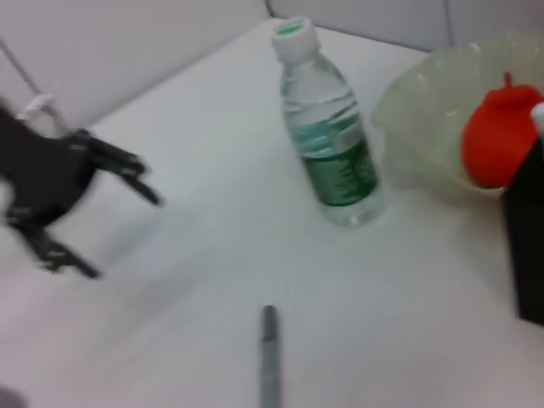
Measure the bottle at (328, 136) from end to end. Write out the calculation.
Physical span ≈ 18.1 cm
Opposite edges: (290, 20), (358, 225)
Apparent span = √((358 - 290)² + (225 - 20)²) = 216 px
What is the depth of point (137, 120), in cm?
78.2
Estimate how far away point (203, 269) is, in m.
0.48
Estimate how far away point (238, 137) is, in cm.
64.4
